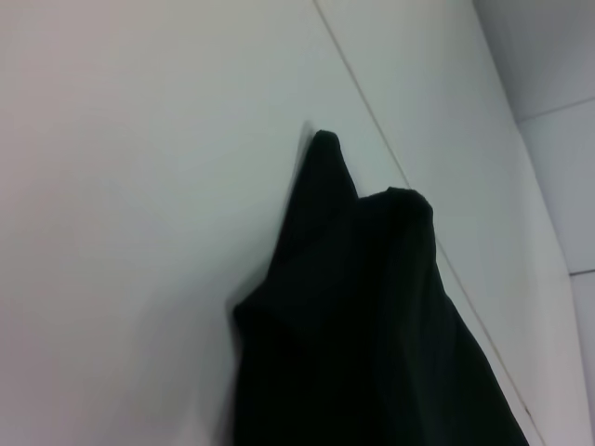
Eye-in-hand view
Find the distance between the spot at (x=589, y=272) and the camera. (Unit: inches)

That's 43.1 inches.

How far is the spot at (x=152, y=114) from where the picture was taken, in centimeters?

18.7 centimeters.

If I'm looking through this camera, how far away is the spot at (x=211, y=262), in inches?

The spot at (x=211, y=262) sits about 7.7 inches away.

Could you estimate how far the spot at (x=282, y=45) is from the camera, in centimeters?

Approximately 28.0 centimeters.

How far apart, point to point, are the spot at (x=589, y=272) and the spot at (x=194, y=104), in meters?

It's about 1.082 meters.

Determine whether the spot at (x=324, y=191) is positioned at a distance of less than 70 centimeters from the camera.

yes

